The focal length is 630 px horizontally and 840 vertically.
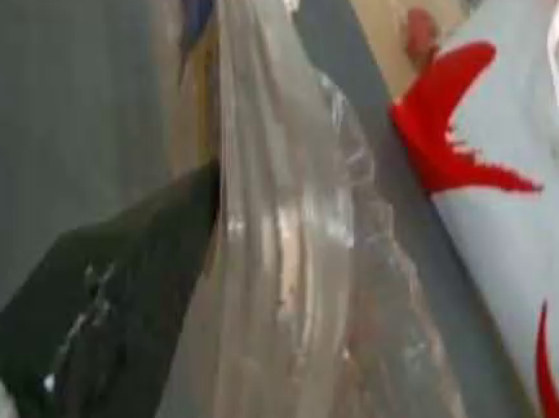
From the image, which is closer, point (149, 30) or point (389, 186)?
point (149, 30)

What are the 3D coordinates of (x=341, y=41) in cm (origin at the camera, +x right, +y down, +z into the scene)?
(4.5, -8.9, 44.2)

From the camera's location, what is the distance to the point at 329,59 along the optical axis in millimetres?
408

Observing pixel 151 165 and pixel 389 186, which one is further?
pixel 389 186

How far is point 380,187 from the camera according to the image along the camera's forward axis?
34.9 cm

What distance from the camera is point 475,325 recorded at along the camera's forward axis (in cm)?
33.4

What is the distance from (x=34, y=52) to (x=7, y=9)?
0.049 feet

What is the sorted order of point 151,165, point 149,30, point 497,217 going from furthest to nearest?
point 497,217
point 149,30
point 151,165

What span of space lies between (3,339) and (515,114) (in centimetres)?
31.3

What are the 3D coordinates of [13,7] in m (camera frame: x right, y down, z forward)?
(-0.092, -0.054, 0.246)

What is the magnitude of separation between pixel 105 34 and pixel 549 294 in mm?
240

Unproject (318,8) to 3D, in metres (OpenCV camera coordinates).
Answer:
(0.029, -0.106, 0.444)

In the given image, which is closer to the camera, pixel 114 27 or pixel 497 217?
pixel 114 27

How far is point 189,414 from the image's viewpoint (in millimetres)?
198

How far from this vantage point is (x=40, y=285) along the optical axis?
0.095 metres

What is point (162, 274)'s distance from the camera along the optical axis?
0.361 feet

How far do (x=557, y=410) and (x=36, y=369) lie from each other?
0.307 metres

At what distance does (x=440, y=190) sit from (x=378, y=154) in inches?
1.83

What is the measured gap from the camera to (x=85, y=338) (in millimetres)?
88

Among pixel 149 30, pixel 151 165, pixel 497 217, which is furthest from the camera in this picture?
pixel 497 217

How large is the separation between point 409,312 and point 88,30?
0.532ft

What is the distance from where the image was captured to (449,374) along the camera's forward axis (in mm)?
280

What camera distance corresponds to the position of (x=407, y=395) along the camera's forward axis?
257 mm
